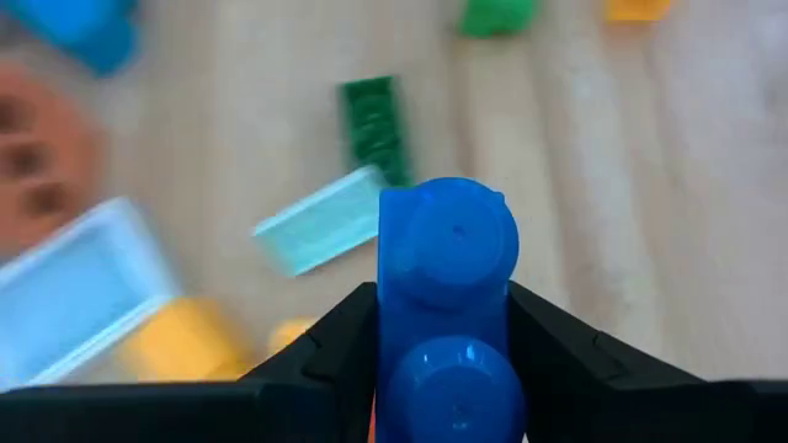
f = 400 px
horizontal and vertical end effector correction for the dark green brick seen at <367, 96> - 2.6 centimeters to the left, 4.8 centimeters up
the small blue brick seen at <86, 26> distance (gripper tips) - 23.9 centimeters
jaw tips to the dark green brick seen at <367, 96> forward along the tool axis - 12.2 centimeters
